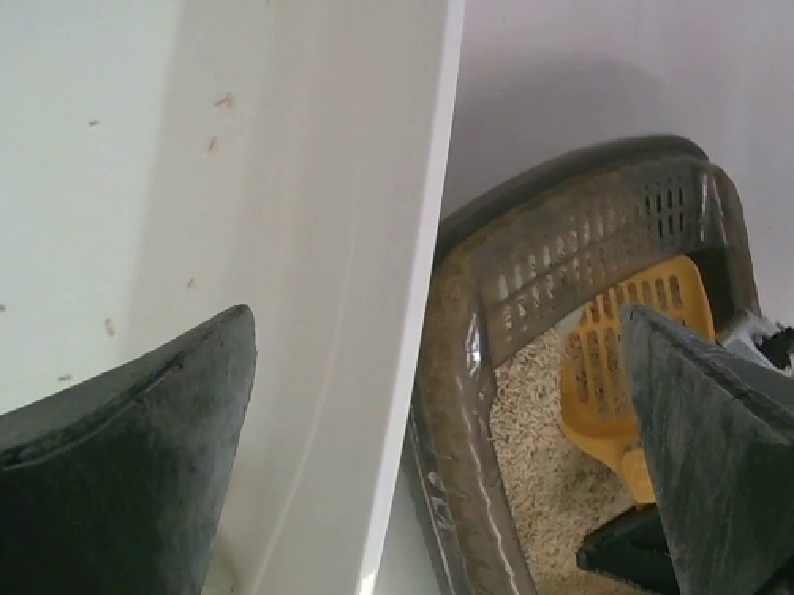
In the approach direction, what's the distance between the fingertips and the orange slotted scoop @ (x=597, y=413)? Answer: 73 mm
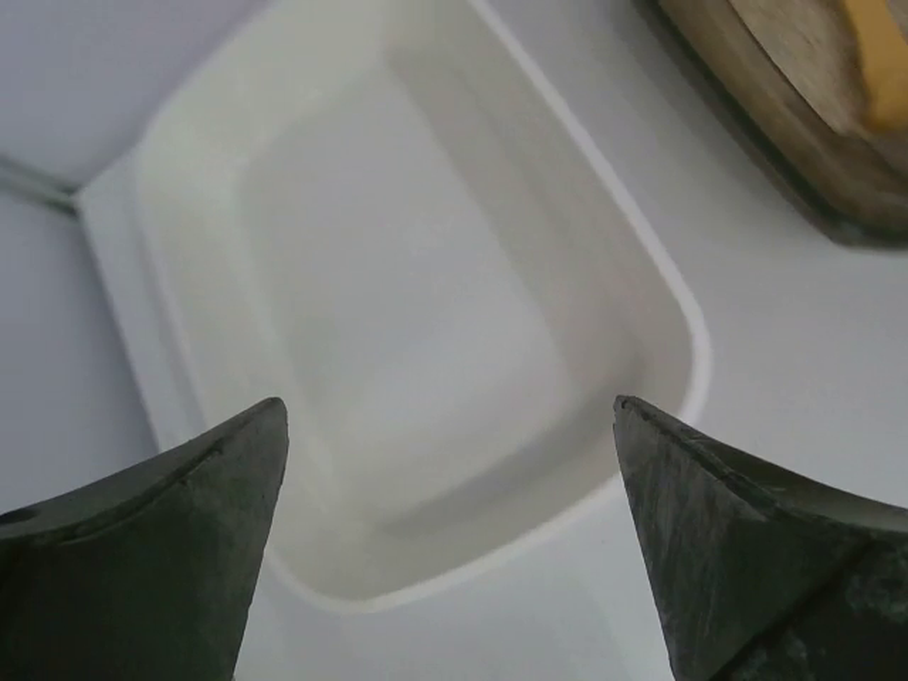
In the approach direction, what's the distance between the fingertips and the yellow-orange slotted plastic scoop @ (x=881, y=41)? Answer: 281 mm
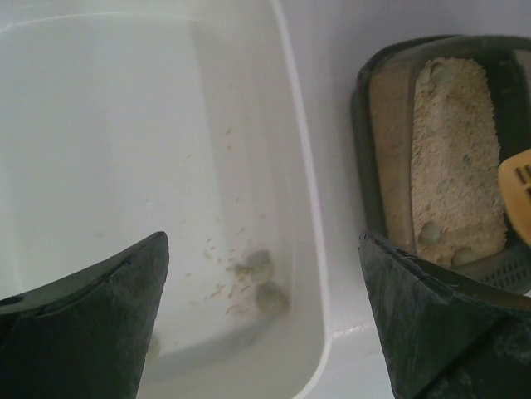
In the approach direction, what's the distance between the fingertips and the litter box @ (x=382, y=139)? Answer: 205 mm
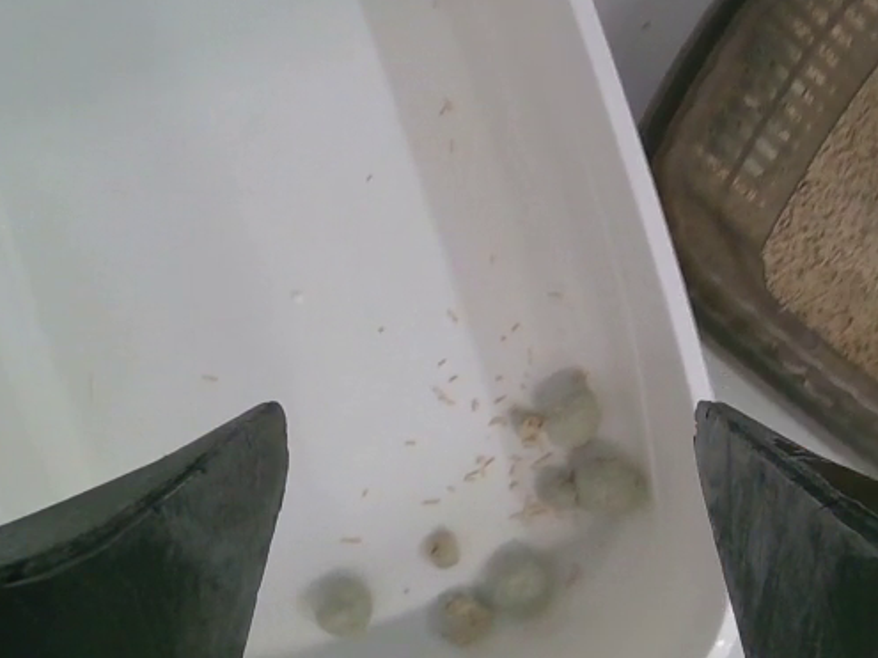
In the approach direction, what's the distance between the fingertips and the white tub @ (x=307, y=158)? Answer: 217 mm
